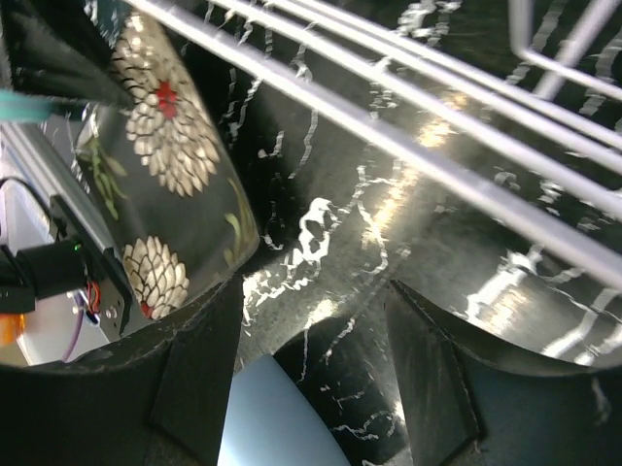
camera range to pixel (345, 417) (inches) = 10.0
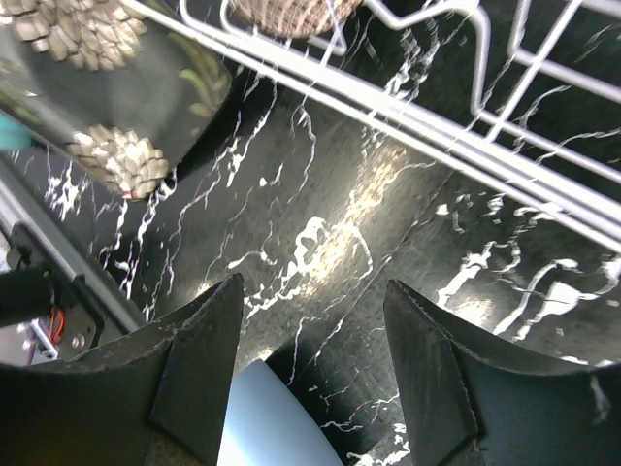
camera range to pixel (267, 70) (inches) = 11.2
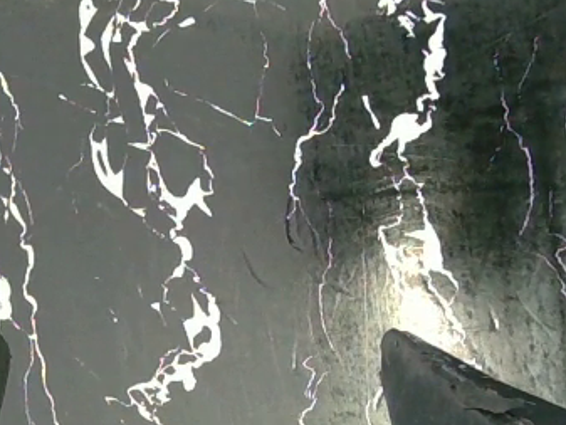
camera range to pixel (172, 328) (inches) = 10.2
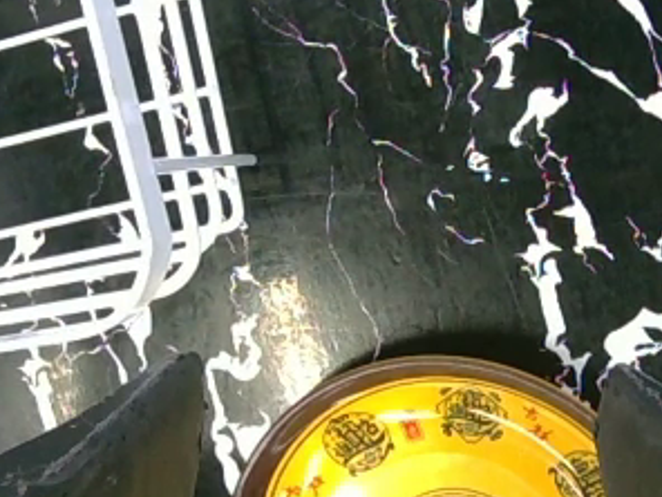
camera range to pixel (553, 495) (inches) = 10.9
